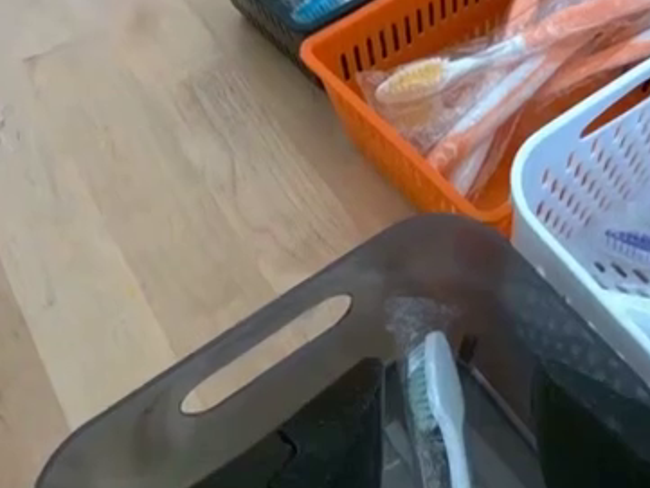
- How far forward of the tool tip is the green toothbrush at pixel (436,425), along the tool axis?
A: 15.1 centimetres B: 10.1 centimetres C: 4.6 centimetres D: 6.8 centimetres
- D
